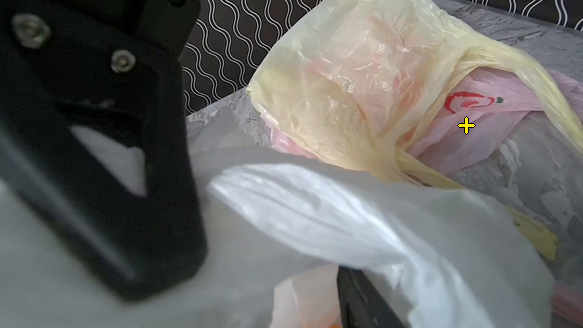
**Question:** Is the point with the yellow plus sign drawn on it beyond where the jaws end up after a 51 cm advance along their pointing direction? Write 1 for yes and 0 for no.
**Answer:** 0

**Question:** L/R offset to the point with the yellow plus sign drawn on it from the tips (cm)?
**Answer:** Right: 24.3 cm

